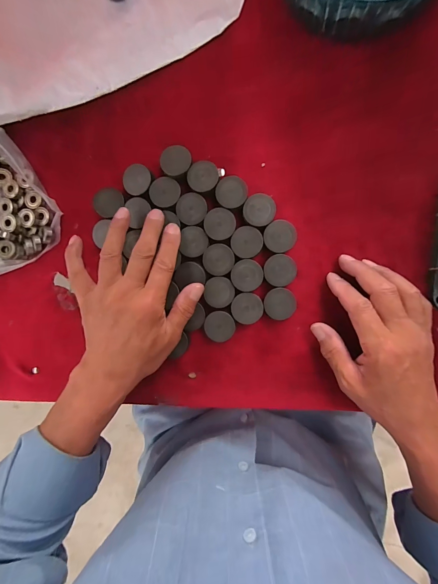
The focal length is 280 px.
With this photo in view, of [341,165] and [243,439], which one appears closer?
[341,165]

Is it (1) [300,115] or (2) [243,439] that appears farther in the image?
(2) [243,439]

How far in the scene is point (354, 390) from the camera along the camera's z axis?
0.26 m

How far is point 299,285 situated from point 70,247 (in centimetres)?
23.3

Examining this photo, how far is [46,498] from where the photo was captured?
0.831 ft

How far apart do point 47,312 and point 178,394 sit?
0.624 feet

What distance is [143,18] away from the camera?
0.990ft

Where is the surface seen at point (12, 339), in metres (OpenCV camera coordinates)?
(-0.259, 0.060, 0.357)

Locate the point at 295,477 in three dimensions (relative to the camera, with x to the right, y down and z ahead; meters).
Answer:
(0.081, 0.196, 0.301)

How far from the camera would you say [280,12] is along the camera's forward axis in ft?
0.90

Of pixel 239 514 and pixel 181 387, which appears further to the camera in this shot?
pixel 181 387

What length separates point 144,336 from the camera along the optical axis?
0.26m

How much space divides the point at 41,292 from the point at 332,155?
364mm

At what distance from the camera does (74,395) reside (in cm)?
26.6

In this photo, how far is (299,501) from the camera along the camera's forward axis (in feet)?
0.88

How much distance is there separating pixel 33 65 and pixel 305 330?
15.76 inches

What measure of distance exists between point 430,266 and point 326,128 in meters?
0.17

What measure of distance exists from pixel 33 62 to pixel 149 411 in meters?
0.48

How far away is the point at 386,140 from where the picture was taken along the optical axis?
0.28 metres

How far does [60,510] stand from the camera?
0.872 ft

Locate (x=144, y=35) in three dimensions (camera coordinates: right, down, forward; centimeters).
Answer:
(-7.9, -27.2, 30.2)
